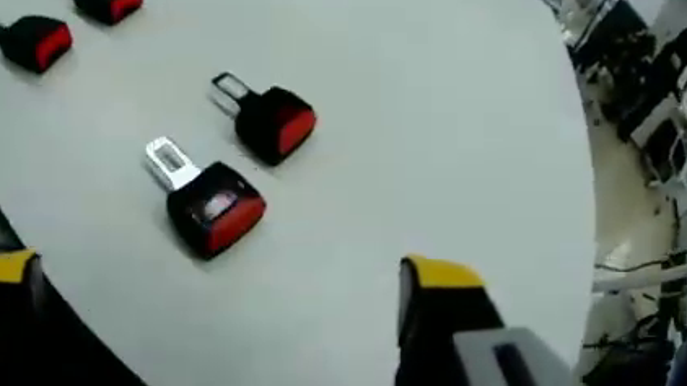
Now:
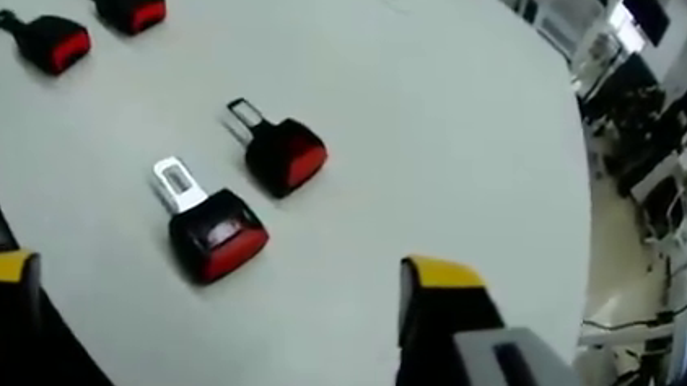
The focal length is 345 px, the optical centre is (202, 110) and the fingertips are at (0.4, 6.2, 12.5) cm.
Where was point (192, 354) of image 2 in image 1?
[203, 331]
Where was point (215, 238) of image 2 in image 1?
[213, 211]
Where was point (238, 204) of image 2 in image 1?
[232, 176]
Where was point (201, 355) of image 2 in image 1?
[211, 332]
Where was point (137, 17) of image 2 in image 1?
[115, 6]
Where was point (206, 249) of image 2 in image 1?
[205, 223]
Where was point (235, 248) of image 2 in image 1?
[233, 219]
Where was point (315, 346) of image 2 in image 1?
[323, 311]
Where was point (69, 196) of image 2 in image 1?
[65, 188]
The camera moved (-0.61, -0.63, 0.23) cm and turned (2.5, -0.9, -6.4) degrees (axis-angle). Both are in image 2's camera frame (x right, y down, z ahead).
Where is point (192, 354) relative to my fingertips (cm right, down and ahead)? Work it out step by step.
Match in image 1: (203, 331)
Lens distortion: too large to triangulate
Estimated depth ≈ 16.4 cm
Right of the camera ≈ -0.6 cm
Down from the camera ≈ 14.2 cm
From the fingertips = (right, down, depth) - fingertips = (-0.6, 14.2, 16.4) - (0.4, 6.2, 12.5) = (-1.0, 8.0, 3.9) cm
Would the fingertips close on that exact spot? no
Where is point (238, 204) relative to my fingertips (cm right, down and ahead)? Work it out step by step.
Match in image 1: (232, 176)
Lens distortion: small
Without the rotation = (232, 176) rotated by (-2.5, 0.9, 6.4) degrees = (229, 195)
Parallax in x = 229 - 238 = -9 px, too small to triangulate
Estimated depth ≈ 20.8 cm
Right of the camera ≈ 2.2 cm
Down from the camera ≈ 5.9 cm
From the fingertips = (right, down, depth) - fingertips = (2.2, 5.9, 20.8) - (0.4, 6.2, 12.5) = (1.8, -0.3, 8.3) cm
Would the fingertips close on that exact spot? no
